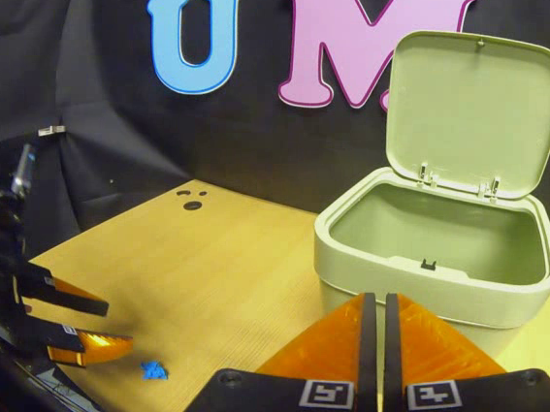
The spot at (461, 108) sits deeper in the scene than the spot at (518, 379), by 20.7 cm.
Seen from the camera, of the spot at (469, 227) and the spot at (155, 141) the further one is the spot at (155, 141).
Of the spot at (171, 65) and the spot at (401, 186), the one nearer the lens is the spot at (401, 186).
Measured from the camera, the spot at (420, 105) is 29.0 cm away.
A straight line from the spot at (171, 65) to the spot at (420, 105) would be 60.2 cm long.
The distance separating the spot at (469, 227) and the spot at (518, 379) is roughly 31.9 cm.
